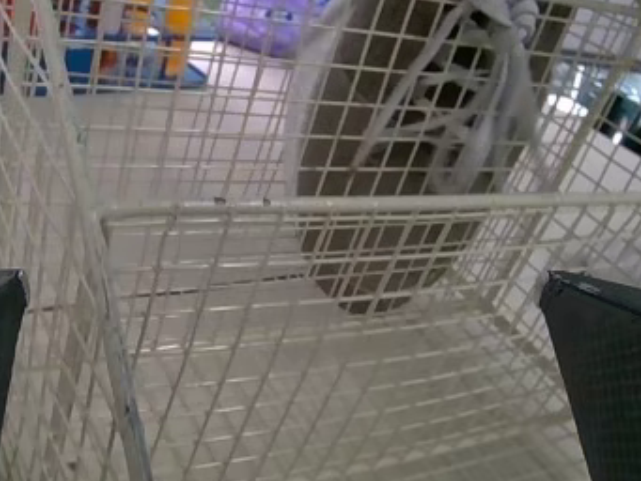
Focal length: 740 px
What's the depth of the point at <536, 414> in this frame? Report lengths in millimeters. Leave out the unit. 336
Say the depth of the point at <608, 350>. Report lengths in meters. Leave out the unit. 0.090
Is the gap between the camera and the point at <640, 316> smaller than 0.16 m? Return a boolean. true
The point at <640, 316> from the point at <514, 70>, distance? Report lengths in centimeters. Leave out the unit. 20.3
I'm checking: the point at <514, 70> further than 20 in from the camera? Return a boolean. false
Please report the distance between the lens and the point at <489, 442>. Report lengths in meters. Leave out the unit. 0.315
